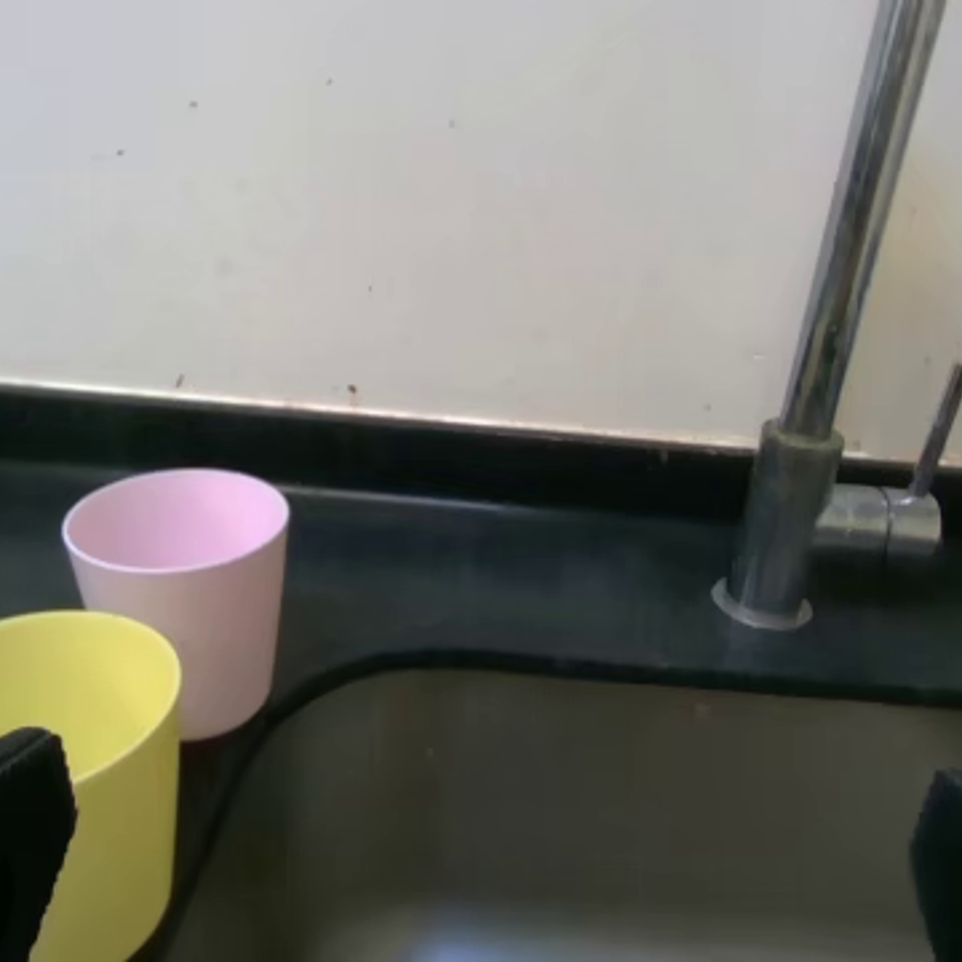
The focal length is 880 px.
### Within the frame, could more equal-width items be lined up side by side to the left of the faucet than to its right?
Yes

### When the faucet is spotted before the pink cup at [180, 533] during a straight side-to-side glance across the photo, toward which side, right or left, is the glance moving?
Left

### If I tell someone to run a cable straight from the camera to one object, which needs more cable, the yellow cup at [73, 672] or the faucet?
The faucet

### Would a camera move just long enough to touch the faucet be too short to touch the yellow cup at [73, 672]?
No

